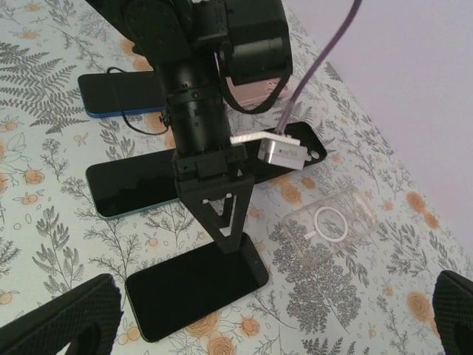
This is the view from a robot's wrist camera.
forward gap from fingertips along the approach axis to the black phone seen at (177, 291):
0.175 meters.
fingertip-to-blue-edged phone seen at (140, 97) distance:
0.414 meters.
gripper lateral delta to the black phone seen at (177, 291):
Left: 0.108 meters.
